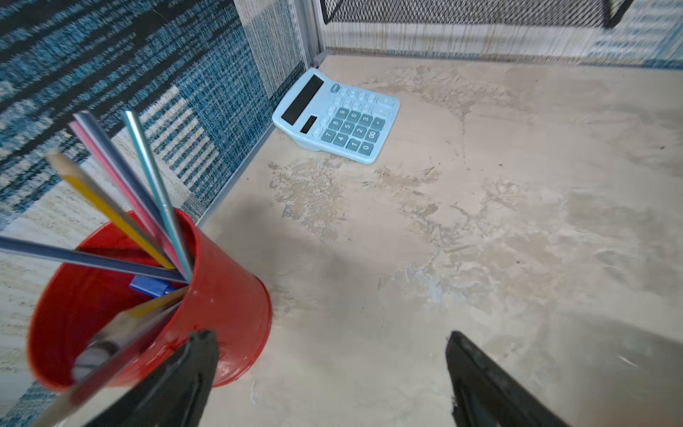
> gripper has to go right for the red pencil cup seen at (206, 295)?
Nope
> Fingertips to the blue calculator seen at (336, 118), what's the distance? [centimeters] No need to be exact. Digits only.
29
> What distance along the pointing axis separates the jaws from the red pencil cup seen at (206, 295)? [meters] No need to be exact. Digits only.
0.04
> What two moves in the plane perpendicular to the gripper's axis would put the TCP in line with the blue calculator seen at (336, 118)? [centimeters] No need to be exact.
right by 1, then up by 4
